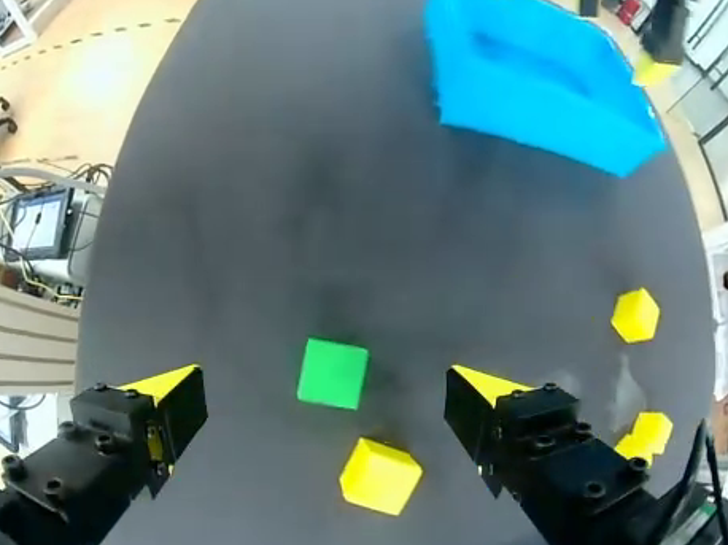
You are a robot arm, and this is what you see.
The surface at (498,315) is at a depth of 19.8 centimetres.
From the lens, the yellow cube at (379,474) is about 14.2 centimetres away.
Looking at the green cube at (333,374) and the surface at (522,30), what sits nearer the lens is the green cube at (333,374).
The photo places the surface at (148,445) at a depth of 6.2 centimetres.
